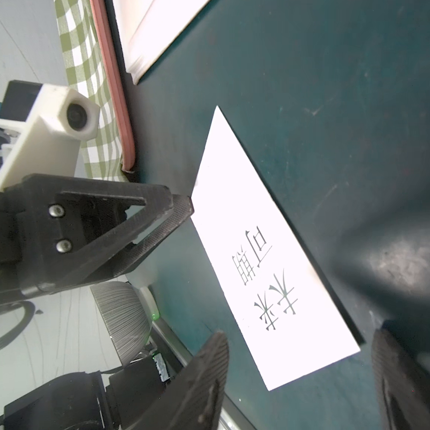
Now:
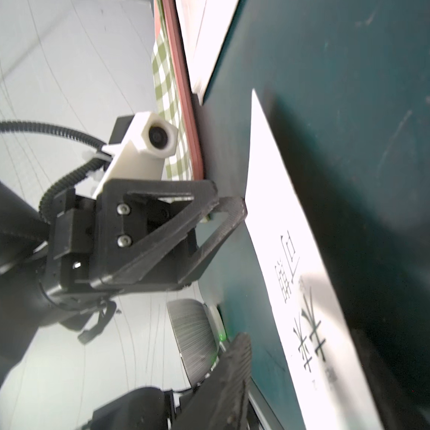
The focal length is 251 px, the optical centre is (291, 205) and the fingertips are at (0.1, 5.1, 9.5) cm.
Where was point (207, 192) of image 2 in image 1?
[162, 197]
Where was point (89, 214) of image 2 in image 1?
[6, 216]
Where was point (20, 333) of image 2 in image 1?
out of view
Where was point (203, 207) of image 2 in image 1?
[158, 212]
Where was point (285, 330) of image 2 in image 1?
[242, 306]
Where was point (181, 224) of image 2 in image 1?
[133, 228]
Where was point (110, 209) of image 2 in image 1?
[39, 212]
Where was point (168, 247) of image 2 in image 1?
[117, 250]
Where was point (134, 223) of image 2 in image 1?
[70, 224]
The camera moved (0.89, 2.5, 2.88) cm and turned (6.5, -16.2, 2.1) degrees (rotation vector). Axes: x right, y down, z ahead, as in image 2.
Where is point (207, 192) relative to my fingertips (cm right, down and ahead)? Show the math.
In image 1: (162, 197)
Lens distortion: small
Corrected for the turn = (162, 197) rotated by (-6.5, 16.2, -2.1) degrees = (242, 228)
Parallax in y = 228 - 192 = 36 px
Pixels from centre = 228 - 205 = 23 px
Depth = (focal length · move down - pixels from centre · move ahead) / parallax = (251 · 2.5 - 23 · 2.88) / 36 = (627.5 - 66.24) / 36 = 561.26 / 36 = 15.6 cm
Right of the camera = (x - centre x) · depth / focal length = (207 - 291) · 15.6 / 251 = -5.2 cm
Down from the camera = (y - centre y) · depth / focal length = (192 - 205) · 15.6 / 251 = -0.8 cm
From the fingertips = (right, down, depth) - fingertips = (-5.2, -0.8, 15.6) - (0.1, 5.1, 9.5) = (-5.3, -5.9, 6.1) cm
Would closing now pinch that exact spot? no
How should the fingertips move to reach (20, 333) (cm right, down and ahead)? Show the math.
In image 1: out of view, so can't triangulate
Depth by eye ≈ 18.7 cm
Right of the camera ≈ -20.3 cm
Down from the camera ≈ 8.9 cm
From the fingertips = (right, down, depth) - fingertips = (-20.3, 8.9, 18.7) - (0.1, 5.1, 9.5) = (-20.4, 3.8, 9.2) cm
Would closing now pinch that exact spot? no
